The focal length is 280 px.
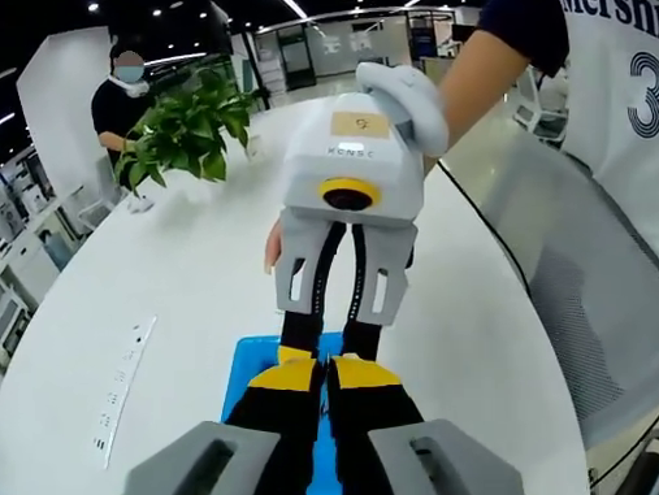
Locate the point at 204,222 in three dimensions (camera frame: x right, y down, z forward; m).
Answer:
(-0.297, -0.057, 0.606)

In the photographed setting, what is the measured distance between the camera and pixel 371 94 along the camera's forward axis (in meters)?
0.119

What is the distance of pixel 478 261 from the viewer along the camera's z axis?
366 mm

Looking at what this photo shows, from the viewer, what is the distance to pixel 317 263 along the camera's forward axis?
16.6cm

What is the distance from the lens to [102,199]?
5.550 feet

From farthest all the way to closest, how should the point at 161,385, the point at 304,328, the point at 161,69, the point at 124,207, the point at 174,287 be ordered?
the point at 161,69 > the point at 124,207 > the point at 174,287 > the point at 161,385 > the point at 304,328

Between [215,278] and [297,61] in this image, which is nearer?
[215,278]

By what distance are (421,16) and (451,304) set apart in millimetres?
6945

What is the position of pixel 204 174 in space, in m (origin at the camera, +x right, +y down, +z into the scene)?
(-0.294, -0.170, 0.585)

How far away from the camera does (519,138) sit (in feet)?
1.147

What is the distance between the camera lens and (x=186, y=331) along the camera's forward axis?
361 millimetres

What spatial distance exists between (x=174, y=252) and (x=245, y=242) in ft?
0.581

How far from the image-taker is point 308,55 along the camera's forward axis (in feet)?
17.296

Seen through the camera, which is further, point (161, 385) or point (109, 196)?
point (109, 196)

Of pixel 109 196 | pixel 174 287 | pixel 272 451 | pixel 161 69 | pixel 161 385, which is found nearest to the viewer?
pixel 272 451

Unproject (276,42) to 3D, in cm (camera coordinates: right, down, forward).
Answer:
(-123.4, -483.0, 506.6)

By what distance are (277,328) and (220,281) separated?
0.508 feet

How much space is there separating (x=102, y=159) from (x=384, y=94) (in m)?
2.532

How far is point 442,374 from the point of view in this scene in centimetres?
25.7

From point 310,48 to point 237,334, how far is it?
6.785 metres

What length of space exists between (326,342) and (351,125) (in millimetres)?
220

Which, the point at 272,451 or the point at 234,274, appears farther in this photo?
the point at 234,274

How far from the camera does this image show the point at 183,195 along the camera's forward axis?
774 mm
